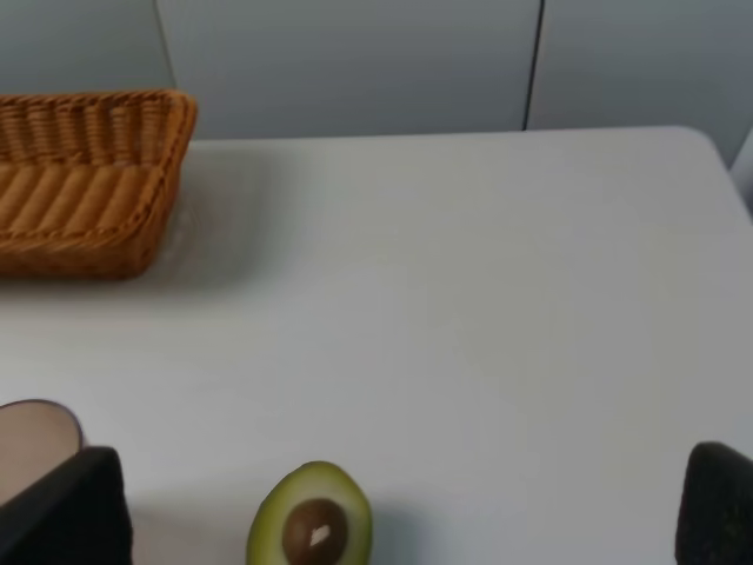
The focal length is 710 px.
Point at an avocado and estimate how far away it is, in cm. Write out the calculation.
Location: (312, 520)
Opposite edges: (257, 513), (371, 513)
Span in pixels = 371 - 257 = 114 px
Physical span: about 6.2 cm
Distance from the camera = focal length * physical span / span in pixels = 710 * 6.2 / 114 = 38.6 cm
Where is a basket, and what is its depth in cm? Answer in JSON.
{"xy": [90, 161], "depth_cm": 64.4}
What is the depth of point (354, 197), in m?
0.619
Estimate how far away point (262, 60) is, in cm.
75.2
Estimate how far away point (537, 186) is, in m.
0.622
